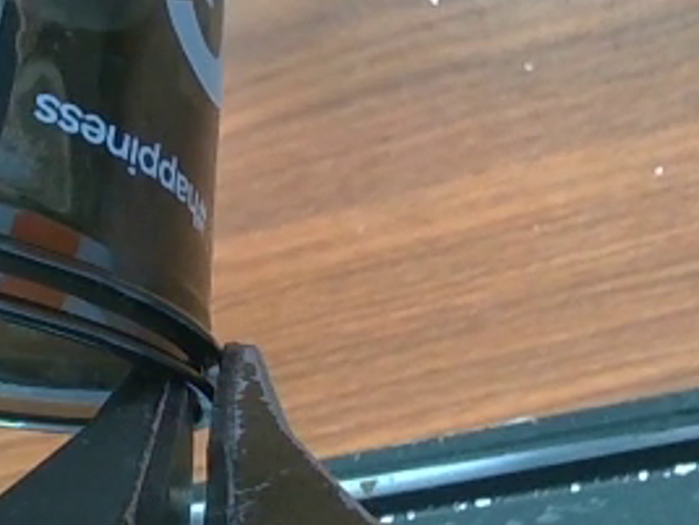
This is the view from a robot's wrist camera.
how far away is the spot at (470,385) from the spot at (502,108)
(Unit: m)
~0.10 meters
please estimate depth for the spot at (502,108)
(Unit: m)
0.26 meters or so.
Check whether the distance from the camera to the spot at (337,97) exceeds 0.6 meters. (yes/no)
No
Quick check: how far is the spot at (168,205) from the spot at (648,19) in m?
0.16 meters or so.
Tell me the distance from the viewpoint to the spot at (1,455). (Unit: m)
Estimated at 0.35 meters.
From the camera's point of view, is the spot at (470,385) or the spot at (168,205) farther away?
That's the spot at (470,385).
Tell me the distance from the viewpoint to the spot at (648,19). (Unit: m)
That's 0.24 meters.
